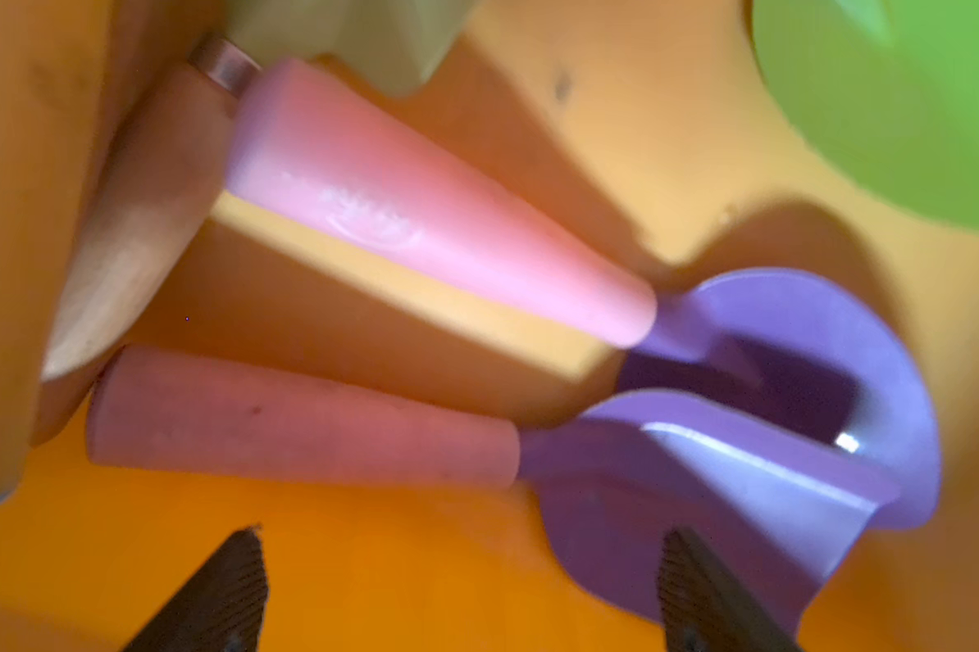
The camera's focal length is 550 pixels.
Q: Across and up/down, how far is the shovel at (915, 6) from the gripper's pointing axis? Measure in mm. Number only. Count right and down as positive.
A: 108, -76
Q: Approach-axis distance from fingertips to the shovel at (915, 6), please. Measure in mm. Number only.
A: 78
